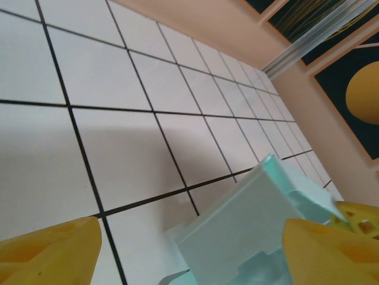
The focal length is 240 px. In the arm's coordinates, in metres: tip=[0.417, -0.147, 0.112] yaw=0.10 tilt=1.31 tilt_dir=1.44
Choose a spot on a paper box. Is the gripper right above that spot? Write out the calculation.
Paper box: at (236, 232)
Where the gripper would land: (87, 279)
Offset right in the image ~ 0.070 m
Offset up in the image ~ 0.029 m
Image right, in the arm's axes = (cos(yaw), sin(yaw)) = (cos(0.10), sin(0.10)) = (0.995, 0.100)
Image up, in the arm's axes = (-sin(yaw), cos(yaw)) = (-0.100, 0.995)
Move = offset right * image right + offset up * image up = 0.070 * (0.995, 0.100) + 0.029 * (-0.100, 0.995) = (0.067, 0.036) m
New position = tip + move = (0.417, -0.147) + (0.067, 0.036) = (0.484, -0.111) m
Length of the move = sqrt(0.067**2 + 0.036**2) = 0.076 m
Lined up (within 0.02 m)? 0.076 >= 0.02, so no
